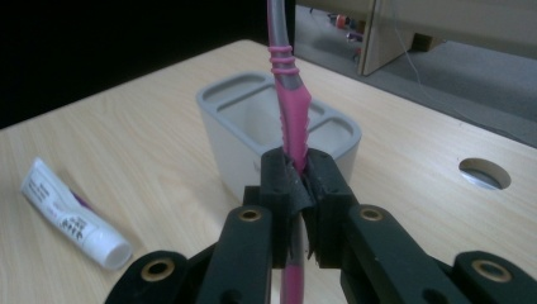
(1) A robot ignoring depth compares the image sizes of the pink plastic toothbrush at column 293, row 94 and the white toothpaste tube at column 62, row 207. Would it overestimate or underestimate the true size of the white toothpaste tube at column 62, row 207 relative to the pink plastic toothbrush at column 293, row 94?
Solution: Underestimate.
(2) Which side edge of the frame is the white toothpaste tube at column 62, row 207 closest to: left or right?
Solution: Left.
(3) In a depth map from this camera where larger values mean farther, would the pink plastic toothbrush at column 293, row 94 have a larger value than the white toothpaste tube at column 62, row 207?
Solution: No.
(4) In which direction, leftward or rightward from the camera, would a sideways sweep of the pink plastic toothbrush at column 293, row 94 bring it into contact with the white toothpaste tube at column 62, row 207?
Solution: Leftward.
